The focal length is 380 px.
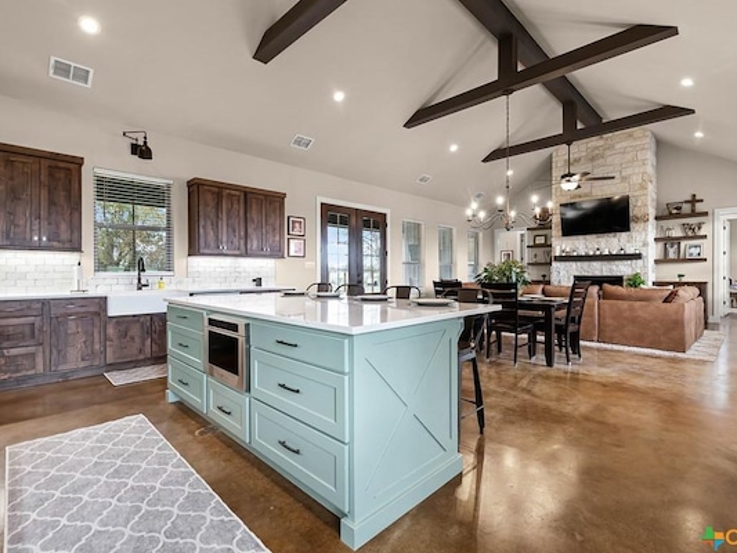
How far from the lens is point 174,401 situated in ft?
11.1

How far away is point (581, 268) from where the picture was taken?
8.82 meters

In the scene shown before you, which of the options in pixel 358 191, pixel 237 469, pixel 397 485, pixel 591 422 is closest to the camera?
pixel 397 485

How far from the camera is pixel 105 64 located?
399 cm

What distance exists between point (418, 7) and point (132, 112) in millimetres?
3689

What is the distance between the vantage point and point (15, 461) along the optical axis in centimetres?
238

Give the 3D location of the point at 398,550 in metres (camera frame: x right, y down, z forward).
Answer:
(0.13, 1.16, 1.60)

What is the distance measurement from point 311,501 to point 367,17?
4.75 m

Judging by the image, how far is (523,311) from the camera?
5399 mm

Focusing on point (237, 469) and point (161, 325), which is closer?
point (237, 469)

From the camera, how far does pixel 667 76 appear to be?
5065mm

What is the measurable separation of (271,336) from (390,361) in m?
0.69

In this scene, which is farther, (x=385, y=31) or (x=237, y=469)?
(x=385, y=31)

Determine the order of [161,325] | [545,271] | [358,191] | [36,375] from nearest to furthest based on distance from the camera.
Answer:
1. [36,375]
2. [161,325]
3. [358,191]
4. [545,271]

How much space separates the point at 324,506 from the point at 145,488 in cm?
99

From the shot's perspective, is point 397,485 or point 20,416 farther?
point 20,416

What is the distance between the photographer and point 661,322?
505 centimetres

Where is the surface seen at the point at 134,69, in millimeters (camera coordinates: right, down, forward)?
(-2534, -2249, 4118)

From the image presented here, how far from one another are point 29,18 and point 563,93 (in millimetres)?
7183

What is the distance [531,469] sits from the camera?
222 centimetres

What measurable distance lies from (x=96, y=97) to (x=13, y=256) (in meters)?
1.98

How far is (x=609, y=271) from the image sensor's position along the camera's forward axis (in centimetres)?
844

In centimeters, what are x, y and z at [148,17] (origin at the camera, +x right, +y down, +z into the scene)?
(-209, -247, 360)
